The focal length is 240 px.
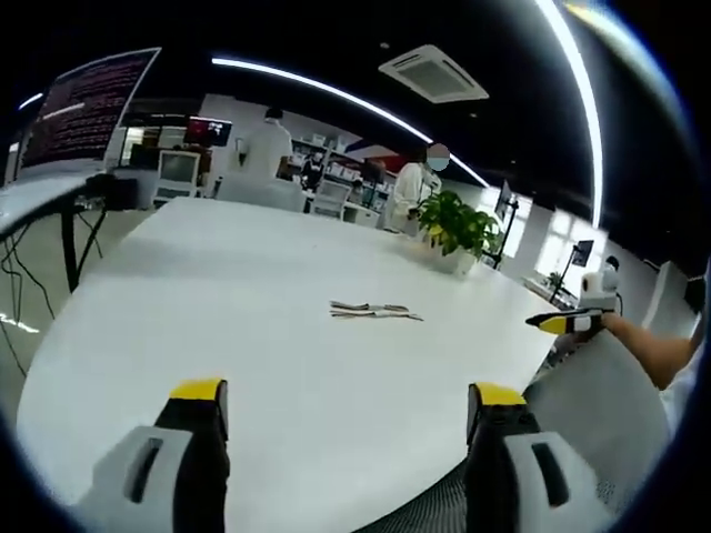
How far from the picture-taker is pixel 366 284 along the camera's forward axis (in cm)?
51.3

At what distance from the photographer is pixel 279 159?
2290mm

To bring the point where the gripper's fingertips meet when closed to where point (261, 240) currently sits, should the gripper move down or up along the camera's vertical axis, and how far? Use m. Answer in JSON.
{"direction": "up", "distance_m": 0.144}

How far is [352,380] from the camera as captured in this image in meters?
0.24

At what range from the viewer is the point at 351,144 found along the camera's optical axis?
567.1 cm

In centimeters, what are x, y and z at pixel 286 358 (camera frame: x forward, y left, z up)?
(23.9, 7.3, -9.0)

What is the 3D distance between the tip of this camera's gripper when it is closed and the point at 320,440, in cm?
9.4

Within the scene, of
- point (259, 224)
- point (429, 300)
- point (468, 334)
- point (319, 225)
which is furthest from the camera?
point (319, 225)

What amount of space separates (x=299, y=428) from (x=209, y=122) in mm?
3546

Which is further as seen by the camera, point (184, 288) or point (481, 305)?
point (481, 305)

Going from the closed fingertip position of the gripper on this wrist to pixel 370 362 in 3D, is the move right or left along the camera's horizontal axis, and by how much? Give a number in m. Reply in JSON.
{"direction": "right", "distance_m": 0.024}

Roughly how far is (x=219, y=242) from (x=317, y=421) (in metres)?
0.46

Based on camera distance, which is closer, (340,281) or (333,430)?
(333,430)

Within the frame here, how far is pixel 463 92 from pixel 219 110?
5.13m

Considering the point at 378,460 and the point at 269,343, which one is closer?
the point at 378,460

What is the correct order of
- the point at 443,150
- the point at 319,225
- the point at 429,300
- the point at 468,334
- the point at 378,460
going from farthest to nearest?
the point at 443,150, the point at 319,225, the point at 429,300, the point at 468,334, the point at 378,460

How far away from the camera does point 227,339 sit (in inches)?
9.01

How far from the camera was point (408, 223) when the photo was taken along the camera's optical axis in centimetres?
166.4

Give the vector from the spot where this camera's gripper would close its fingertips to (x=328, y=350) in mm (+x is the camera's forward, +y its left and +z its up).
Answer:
(151, 28, -41)

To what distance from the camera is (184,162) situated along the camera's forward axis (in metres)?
1.64

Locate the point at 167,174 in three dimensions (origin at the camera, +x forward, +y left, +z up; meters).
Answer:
(1.620, 1.853, 1.004)

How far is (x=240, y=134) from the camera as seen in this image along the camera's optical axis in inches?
171.88

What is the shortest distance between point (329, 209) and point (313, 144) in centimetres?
307.9

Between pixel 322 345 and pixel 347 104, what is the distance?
223.33 inches

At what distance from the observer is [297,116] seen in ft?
15.40

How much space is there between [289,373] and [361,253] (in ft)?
1.88

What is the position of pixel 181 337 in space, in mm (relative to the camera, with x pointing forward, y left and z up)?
(199, 187, -67)
